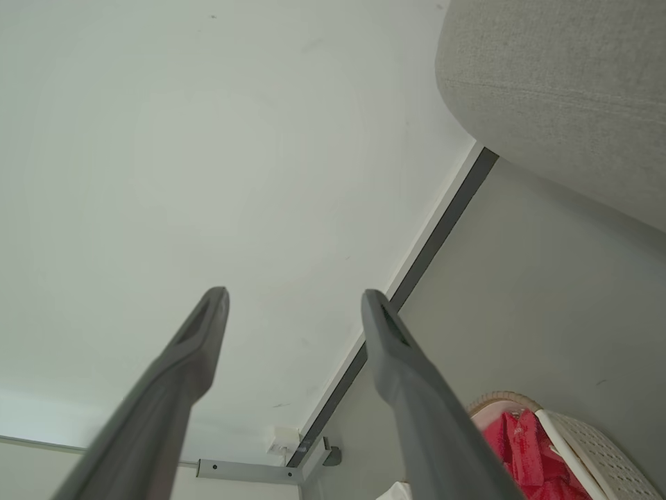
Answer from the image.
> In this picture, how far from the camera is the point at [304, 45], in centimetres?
Around 58.2cm.
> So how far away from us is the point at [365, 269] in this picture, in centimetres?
About 82.4cm.
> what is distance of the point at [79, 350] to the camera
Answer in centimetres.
78.7cm, roughly.
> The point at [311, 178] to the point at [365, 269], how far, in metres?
About 0.262m, straight-line.
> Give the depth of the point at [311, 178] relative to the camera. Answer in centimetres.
Maybe 69.3cm.
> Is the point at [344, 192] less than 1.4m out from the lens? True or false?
True.
